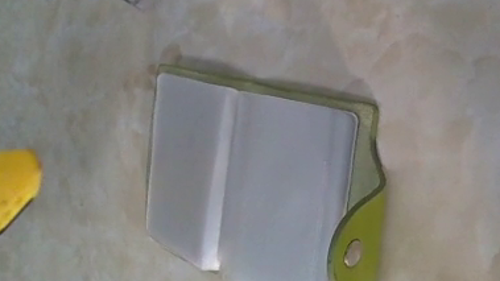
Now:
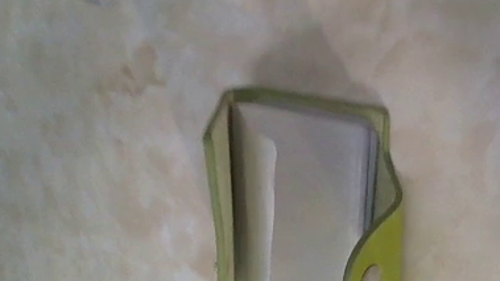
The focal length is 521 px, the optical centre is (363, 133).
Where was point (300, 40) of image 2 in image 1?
[309, 42]
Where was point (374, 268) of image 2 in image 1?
[357, 243]
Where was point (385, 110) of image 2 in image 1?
[376, 105]
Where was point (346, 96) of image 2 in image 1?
[344, 93]
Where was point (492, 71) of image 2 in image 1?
[473, 71]
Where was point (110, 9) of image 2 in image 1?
[146, 13]
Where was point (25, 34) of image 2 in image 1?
[67, 35]
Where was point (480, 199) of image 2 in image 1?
[454, 189]
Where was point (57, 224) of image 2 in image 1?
[67, 215]
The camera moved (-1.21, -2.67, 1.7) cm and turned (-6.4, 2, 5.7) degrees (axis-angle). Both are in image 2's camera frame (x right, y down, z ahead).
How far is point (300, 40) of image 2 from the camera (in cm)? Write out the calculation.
In image 1: (309, 42)
Lens distortion: small
Without the rotation = (309, 42) rotated by (6.4, -2, -5.7) degrees = (277, -13)
Disparity in y = -13 - 40 = -53 px
Pixels from centre = -13 - 133 = -146 px
Depth = (focal length · move down - pixels from centre · move ahead) / disparity = (521 · (-2.67) - (-146) · 1.7) / (-53) = (-1391.07 - (-248.2)) / (-53) = -1142.87 / (-53) = 21.6 cm
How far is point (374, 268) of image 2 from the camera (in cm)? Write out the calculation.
In image 1: (357, 243)
Lens distortion: small
Without the rotation = (357, 243) rotated by (6.4, -2, -5.7) degrees = (347, 184)
Disparity in y = 184 - 268 = -84 px
Pixels from centre = 184 - 133 = 51 px
Depth = (focal length · move down - pixels from centre · move ahead) / disparity = (521 · (-2.67) - 51 · 1.7) / (-84) = (-1391.07 - 86.7) / (-84) = -1477.77 / (-84) = 17.6 cm
